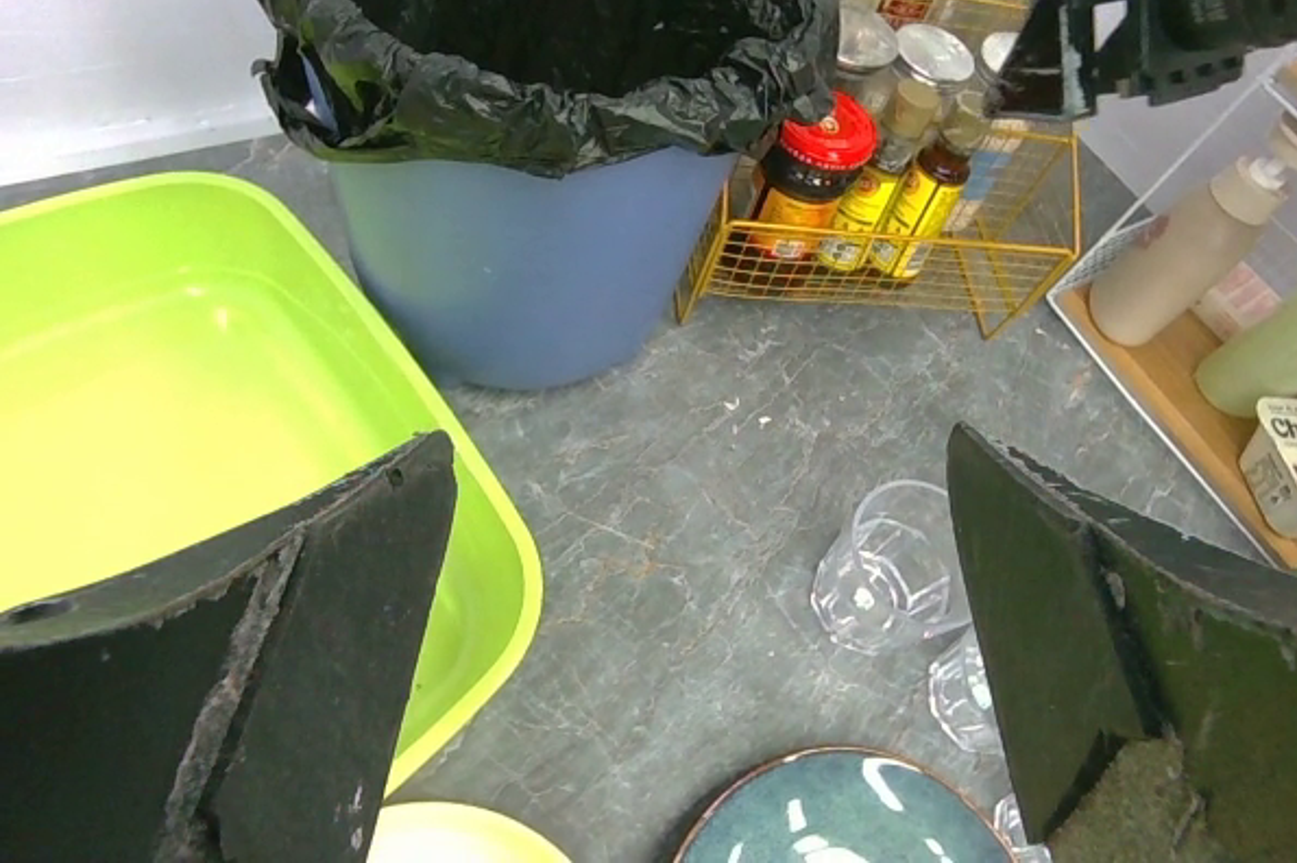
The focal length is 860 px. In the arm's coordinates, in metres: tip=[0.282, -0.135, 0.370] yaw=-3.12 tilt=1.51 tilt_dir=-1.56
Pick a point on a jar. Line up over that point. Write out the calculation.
Jar: at (864, 35)
Where the gripper would land: (554, 791)
Offset right in the picture: about 0.138 m
Offset up in the picture: about 0.398 m
Picture right, in the arm's axes = (cos(yaw), sin(yaw)) = (cos(-3.12), sin(-3.12)) = (-1.000, -0.022)
Picture up, in the arm's axes = (-sin(yaw), cos(yaw)) = (0.022, -1.000)
Move = offset right * picture right + offset up * picture up = 0.138 * (-1.000, -0.022) + 0.398 * (0.022, -1.000) = (-0.129, -0.401) m
Target = tip + move = (0.282, -0.135) + (-0.129, -0.401) = (0.153, -0.536) m
Distance to move = sqrt((-0.129)^2 + (-0.401)^2) = 0.421 m
Lined up before the move (within 0.02 m)? 0.421 >= 0.02, so no
